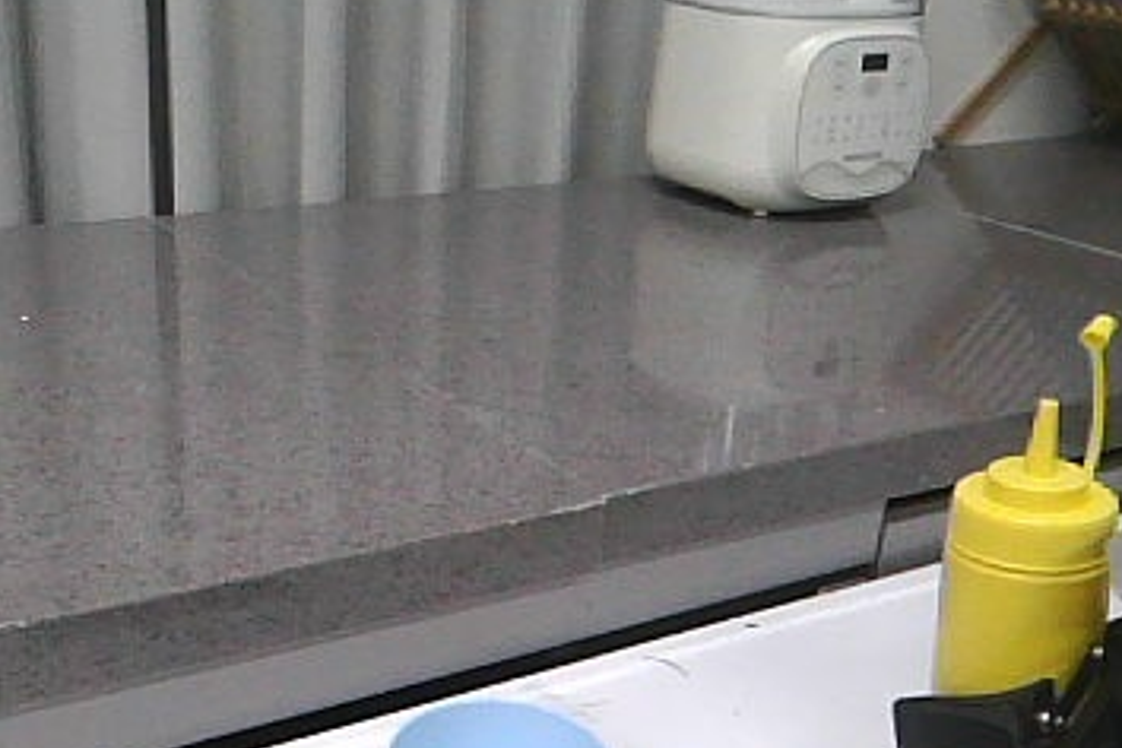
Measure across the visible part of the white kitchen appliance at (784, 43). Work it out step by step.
Real span: about 22.2 cm
Opposite edges: (660, 40), (923, 48)
Apparent span = sqrt((923 - 660)^2 + (48 - 40)^2) = 263 px
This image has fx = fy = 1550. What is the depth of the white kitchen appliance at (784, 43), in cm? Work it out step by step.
Distance = focal length * real span / apparent span = 1550 * 22.2 / 263 = 130.8 cm
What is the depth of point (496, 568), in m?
0.758
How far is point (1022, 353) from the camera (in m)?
1.029
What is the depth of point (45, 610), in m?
0.648
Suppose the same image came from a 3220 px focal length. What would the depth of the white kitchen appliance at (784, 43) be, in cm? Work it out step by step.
Distance = focal length * real span / apparent span = 3220 * 22.2 / 263 = 271.8 cm
